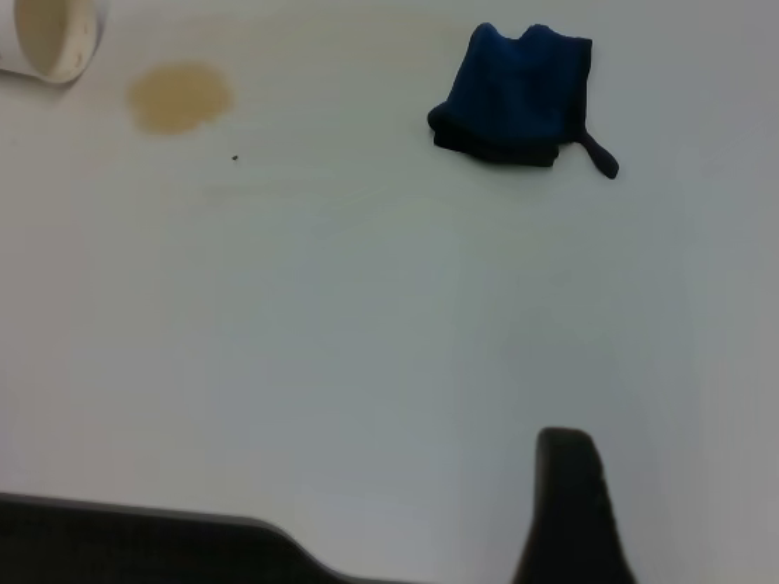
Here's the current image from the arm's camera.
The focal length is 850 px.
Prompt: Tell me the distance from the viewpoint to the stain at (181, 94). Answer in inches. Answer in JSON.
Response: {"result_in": 24.7}

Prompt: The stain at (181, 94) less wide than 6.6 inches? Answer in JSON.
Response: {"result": true}

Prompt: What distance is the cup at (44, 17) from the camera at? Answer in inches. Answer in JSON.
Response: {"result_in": 24.3}

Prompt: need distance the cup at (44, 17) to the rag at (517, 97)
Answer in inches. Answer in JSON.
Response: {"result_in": 13.5}

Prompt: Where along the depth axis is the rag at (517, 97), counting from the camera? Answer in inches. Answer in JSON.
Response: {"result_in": 23.9}

